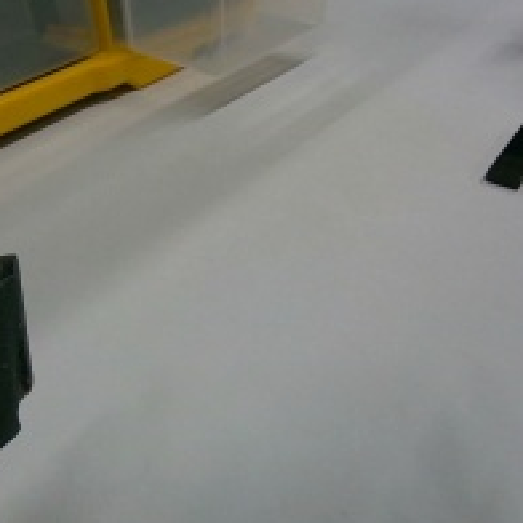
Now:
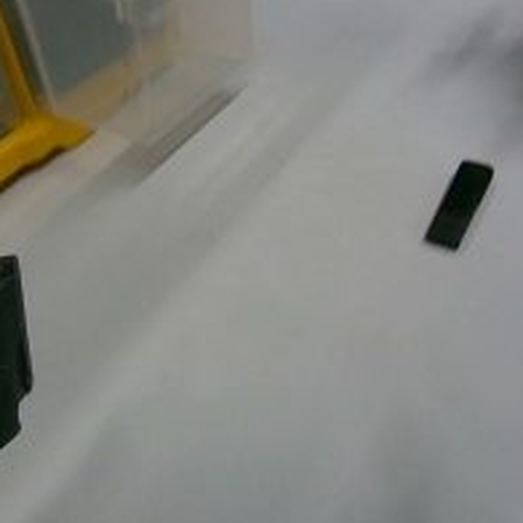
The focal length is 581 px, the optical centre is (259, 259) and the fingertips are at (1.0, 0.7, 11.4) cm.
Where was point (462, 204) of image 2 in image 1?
out of view
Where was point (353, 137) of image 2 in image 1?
[416, 98]
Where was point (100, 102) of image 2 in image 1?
[176, 47]
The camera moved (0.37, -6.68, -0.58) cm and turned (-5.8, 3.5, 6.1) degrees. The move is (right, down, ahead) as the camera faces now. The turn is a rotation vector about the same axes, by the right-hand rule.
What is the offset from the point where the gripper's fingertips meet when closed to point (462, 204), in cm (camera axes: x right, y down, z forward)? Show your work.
In image 1: out of view, so can't triangulate
Depth ≈ 29.0 cm
Right of the camera = (x - centre x) · depth / focal length = (462 - 259) · 29.0 / 581 = 10.1 cm
Down from the camera = (y - centre y) · depth / focal length = (204 - 259) · 29.0 / 581 = -2.7 cm
Offset = (right, down, depth) - fingertips = (10.1, -2.7, 29.0) - (1.0, 0.7, 11.4) = (9.1, -3.4, 17.6) cm
If I closed now, would that point be between the fingertips? no
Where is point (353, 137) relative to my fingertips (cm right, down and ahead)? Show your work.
In image 1: (416, 98)
Lens distortion: small
Without the rotation = (416, 98) rotated by (5.8, -3.5, -6.1) degrees = (362, 21)
Shift in y = 21 - 137 = -116 px
Pixels from centre = 21 - 259 = -238 px
Depth = (focal length · move down - pixels from centre · move ahead) / shift = (581 · (-6.68) - (-238) · (-0.58)) / (-116) = (-3881.08 - 138.04) / (-116) = -4019.12 / (-116) = 34.6 cm
Right of the camera = (x - centre x) · depth / focal length = (353 - 259) · 34.6 / 581 = 5.6 cm
Down from the camera = (y - centre y) · depth / focal length = (137 - 259) · 34.6 / 581 = -7.3 cm
Offset = (right, down, depth) - fingertips = (5.6, -7.3, 34.6) - (1.0, 0.7, 11.4) = (4.6, -8.0, 23.2) cm
If I closed now, would that point be between the fingertips? no
